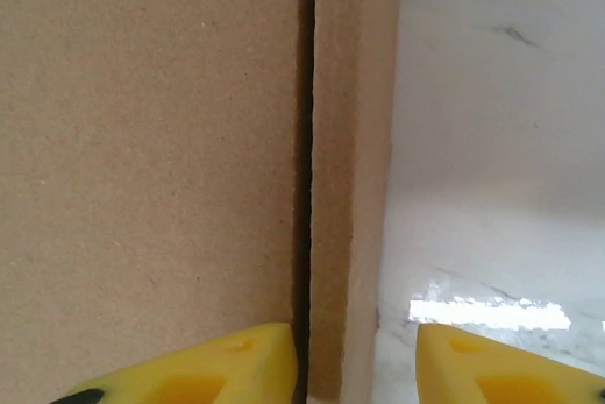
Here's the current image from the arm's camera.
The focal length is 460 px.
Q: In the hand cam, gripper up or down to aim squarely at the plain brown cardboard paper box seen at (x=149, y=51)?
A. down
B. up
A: B. up
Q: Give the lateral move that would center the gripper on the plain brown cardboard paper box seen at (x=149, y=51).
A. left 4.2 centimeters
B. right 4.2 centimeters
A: A. left 4.2 centimeters
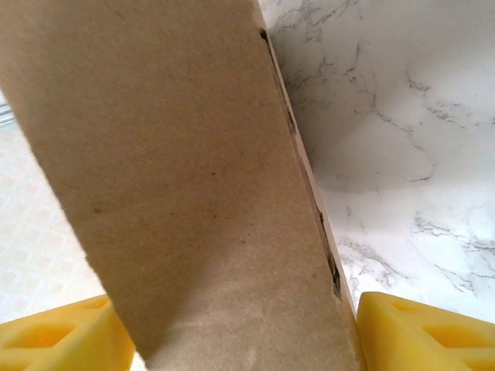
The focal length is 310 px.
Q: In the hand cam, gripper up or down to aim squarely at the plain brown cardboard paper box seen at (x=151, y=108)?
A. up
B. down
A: A. up
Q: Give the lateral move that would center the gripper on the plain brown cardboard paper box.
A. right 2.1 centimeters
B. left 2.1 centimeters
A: B. left 2.1 centimeters
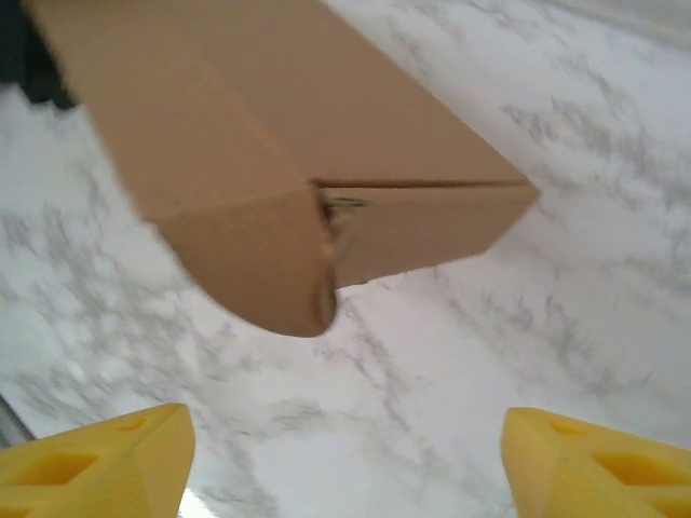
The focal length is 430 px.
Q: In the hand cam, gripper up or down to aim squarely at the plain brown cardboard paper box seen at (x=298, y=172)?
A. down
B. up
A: B. up
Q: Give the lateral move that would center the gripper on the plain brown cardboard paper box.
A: Left 1.5 centimeters
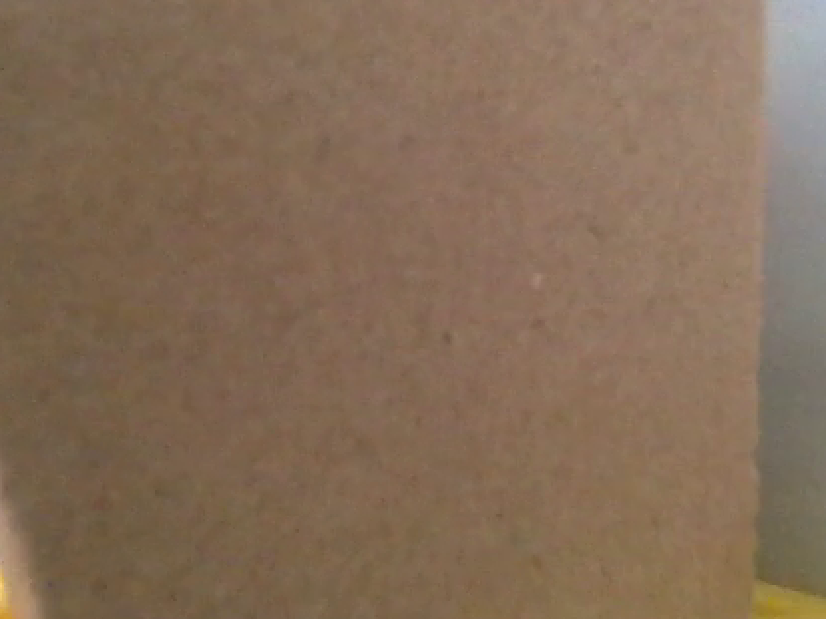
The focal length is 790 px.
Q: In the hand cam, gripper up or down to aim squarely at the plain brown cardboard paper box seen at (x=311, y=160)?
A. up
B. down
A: A. up
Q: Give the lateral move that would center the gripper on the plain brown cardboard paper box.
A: Left 0.3 centimeters
